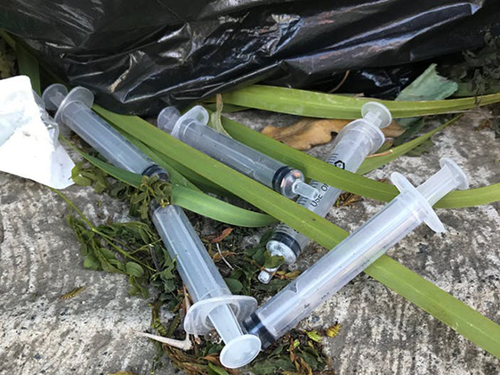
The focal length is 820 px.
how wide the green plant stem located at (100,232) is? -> 0.2 cm
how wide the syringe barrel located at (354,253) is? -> 1.4 cm
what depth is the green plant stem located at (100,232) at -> 37.1 cm
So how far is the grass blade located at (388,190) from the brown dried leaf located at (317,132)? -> 8.7 cm
